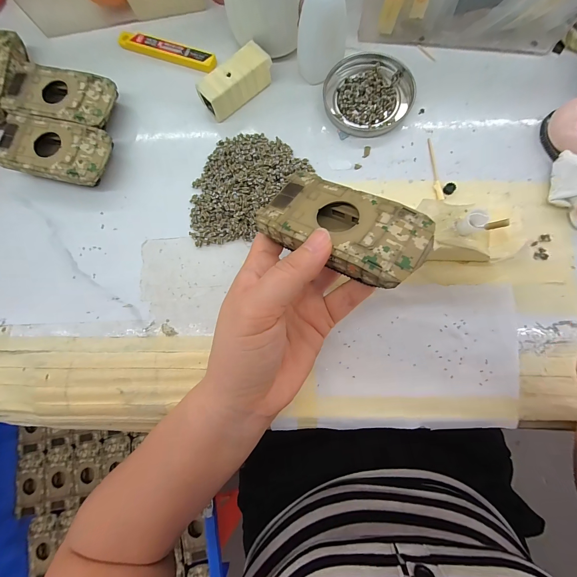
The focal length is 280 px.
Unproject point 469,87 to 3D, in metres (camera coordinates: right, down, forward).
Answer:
(0.166, -0.185, 0.257)

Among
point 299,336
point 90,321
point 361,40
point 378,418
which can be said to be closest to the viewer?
point 299,336

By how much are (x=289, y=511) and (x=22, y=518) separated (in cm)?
50.6

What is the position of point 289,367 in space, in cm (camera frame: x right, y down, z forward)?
(0.1, 4.8, 17.1)

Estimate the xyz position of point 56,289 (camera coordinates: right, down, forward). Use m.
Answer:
(-0.202, 0.001, 0.244)

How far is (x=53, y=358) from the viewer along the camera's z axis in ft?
0.761

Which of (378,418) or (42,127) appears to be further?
(42,127)

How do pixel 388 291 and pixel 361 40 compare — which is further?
pixel 361 40

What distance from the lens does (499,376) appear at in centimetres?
21.2

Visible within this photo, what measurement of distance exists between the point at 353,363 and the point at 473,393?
0.091 meters

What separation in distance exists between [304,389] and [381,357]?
6.6cm

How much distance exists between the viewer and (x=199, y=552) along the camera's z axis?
0.454m

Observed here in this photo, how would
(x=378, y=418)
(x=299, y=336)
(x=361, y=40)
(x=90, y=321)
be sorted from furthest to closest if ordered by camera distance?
(x=361, y=40) → (x=90, y=321) → (x=378, y=418) → (x=299, y=336)

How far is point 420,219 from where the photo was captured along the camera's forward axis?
0.156 meters

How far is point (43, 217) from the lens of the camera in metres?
0.260

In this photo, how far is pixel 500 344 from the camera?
217 millimetres

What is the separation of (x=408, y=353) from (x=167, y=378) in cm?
19.0

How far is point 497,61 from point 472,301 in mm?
229

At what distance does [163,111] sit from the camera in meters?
0.275

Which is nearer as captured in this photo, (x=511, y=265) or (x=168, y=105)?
(x=511, y=265)

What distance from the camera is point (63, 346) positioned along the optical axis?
0.236m

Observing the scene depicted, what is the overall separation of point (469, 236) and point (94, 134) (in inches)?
12.53

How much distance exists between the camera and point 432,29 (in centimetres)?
25.4
